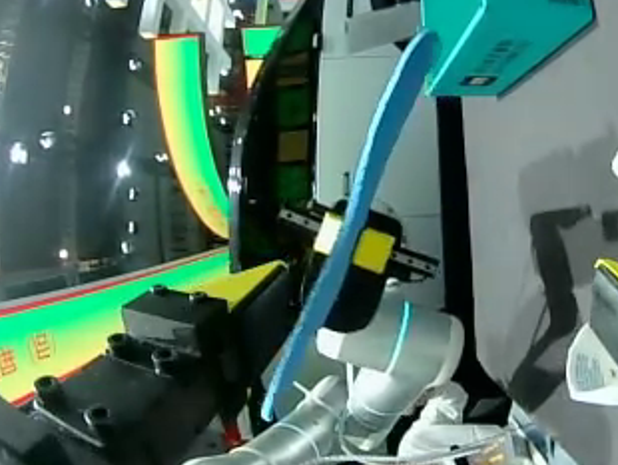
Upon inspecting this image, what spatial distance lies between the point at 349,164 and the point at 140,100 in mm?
5122

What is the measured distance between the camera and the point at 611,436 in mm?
391

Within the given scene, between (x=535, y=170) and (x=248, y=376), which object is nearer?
(x=248, y=376)

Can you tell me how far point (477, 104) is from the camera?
0.845 m

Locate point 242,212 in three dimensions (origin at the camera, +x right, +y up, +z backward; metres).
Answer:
(-0.442, 0.115, -2.788)

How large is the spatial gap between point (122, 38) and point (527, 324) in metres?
6.826

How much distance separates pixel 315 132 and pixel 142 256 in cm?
518.0

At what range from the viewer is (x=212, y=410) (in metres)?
0.082

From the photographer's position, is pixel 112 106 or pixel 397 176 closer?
pixel 397 176

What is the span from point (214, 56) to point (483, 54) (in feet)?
23.576

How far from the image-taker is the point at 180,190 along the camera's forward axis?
718.2 cm

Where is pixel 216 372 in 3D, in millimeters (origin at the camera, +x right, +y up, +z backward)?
(-21, -29, -84)

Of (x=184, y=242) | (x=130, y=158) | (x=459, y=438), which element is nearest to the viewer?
(x=459, y=438)

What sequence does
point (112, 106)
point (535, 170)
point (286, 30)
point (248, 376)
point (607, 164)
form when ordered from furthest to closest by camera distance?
point (112, 106) > point (286, 30) > point (535, 170) > point (607, 164) > point (248, 376)

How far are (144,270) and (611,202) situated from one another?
23.770ft

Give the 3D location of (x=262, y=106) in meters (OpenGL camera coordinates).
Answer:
(-0.330, 0.805, -2.721)

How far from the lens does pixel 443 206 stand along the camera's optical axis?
264.6 cm

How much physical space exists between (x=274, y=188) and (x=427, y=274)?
264.1cm

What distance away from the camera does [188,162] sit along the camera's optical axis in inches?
266.22

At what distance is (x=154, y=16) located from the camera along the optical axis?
241.47 inches

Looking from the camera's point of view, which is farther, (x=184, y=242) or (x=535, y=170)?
(x=184, y=242)

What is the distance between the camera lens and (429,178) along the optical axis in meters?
2.637

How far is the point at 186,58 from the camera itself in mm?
6361
